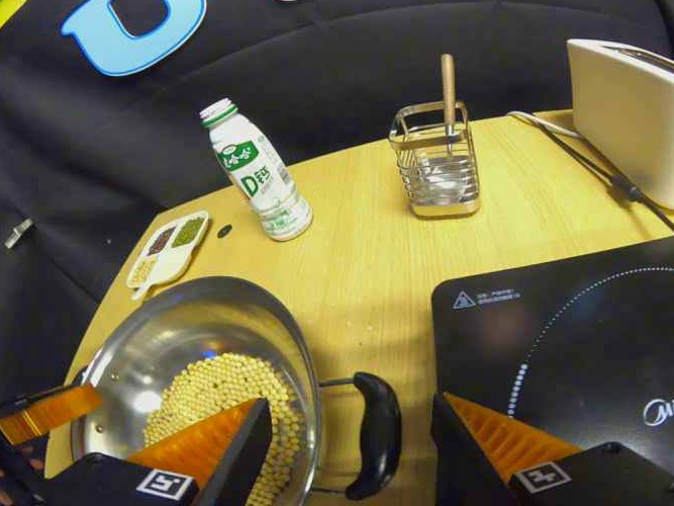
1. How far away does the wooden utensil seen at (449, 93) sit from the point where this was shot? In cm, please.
It's about 30.6 centimetres away.
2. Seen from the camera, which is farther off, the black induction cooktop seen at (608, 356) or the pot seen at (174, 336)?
I'd go with the pot.
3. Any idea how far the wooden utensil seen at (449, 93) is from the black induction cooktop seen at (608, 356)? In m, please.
Close to 0.324 metres.
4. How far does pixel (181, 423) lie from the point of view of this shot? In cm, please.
It's about 23.8 centimetres away.
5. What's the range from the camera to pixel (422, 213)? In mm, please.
About 330 millimetres from the camera.
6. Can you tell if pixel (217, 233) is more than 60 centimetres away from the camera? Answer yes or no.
No.
